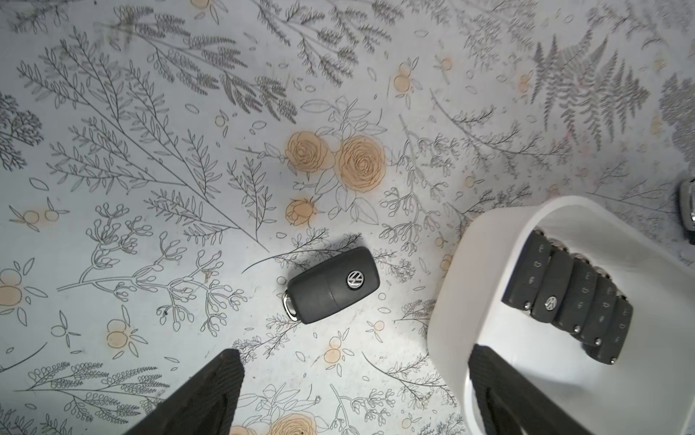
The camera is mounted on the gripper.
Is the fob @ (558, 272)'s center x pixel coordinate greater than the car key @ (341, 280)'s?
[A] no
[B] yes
B
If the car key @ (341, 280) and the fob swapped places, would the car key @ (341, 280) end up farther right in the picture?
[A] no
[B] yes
B
